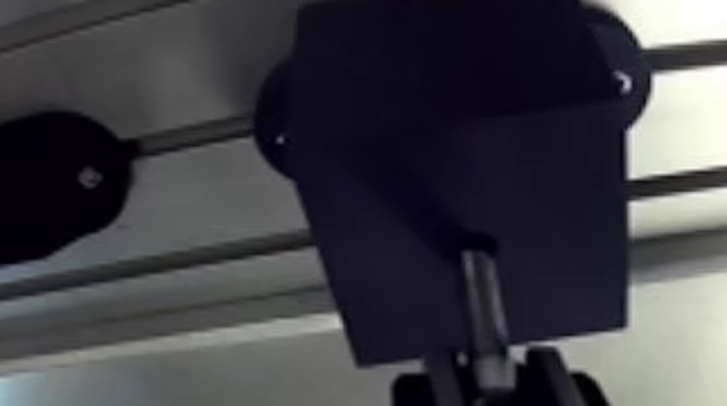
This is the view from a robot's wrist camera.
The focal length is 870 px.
Using depth, how far is the point at (x=531, y=201) from the point at (x=412, y=222)? Reply in plain English.

Estimated: 0.028 m.

What's the distance from my viewpoint to the point at (x=500, y=289)? Reply in plain English.

The depth is 0.214 m.

What is the true 3D distance from the point at (x=635, y=334) to the point at (x=644, y=398)? Reply in plain English.

Close to 0.041 m.

Relative to the camera, is the point at (x=412, y=222) farther off than the point at (x=644, y=398)? Write 1 for yes and 0 for no.

0

